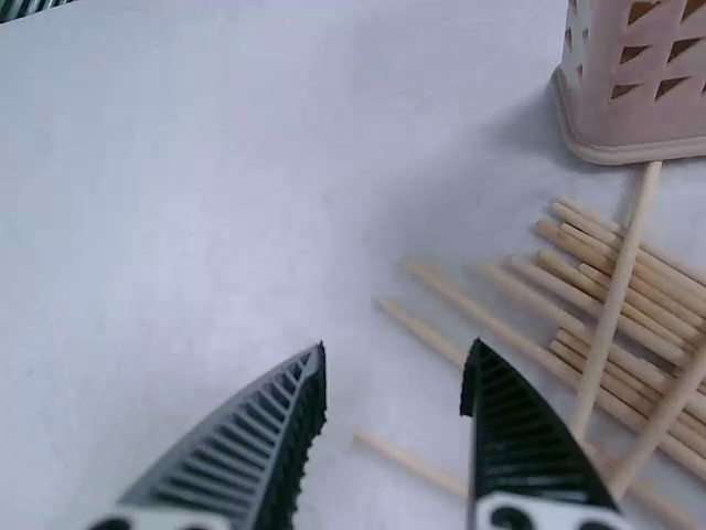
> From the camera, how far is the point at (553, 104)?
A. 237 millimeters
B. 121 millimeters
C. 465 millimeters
A
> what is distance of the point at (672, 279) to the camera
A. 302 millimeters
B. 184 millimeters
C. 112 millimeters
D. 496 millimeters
B
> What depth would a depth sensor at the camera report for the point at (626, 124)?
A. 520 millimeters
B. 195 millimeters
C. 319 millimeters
B
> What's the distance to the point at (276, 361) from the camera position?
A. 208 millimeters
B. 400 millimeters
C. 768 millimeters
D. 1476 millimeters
A
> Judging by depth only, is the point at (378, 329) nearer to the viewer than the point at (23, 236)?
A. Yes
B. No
A
